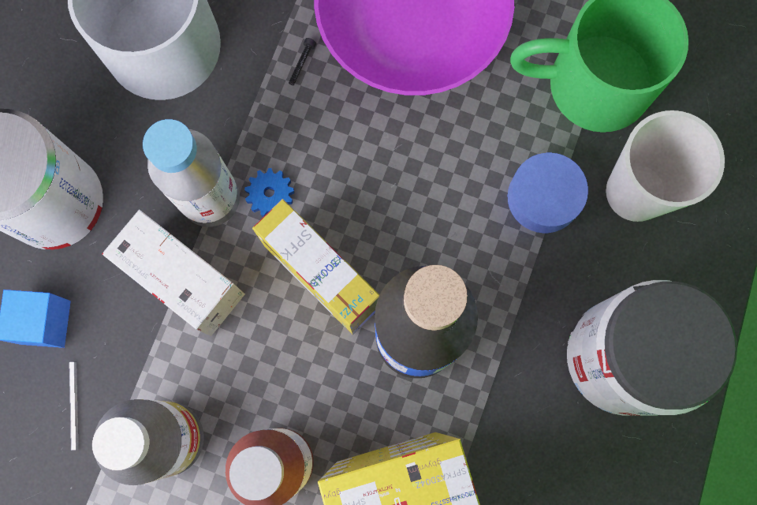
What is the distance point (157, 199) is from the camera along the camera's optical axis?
68.8 centimetres

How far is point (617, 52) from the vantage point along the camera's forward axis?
70.2cm

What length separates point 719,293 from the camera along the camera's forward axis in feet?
2.214

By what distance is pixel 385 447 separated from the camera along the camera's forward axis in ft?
2.105

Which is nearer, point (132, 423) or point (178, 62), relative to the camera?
point (132, 423)

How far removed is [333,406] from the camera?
25.94 inches

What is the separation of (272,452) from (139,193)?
0.256 metres

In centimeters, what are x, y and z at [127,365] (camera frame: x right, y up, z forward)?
(-18.3, -8.2, 66.6)

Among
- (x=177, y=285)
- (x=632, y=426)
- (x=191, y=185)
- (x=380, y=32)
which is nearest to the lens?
(x=191, y=185)

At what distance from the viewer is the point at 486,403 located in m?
0.661

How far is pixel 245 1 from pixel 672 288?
39.1 cm

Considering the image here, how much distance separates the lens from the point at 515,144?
69.3 cm

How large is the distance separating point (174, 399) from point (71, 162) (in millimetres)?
183

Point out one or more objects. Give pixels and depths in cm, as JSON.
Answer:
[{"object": "bottle", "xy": [147, 441], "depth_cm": 54.0}, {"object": "cylinder", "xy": [547, 192], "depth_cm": 66.1}]

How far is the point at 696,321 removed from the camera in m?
0.553

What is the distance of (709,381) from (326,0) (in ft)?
1.250

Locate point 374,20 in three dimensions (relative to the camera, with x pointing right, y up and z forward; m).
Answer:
(-0.003, 0.179, 0.707)

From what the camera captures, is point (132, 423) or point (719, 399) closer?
point (132, 423)
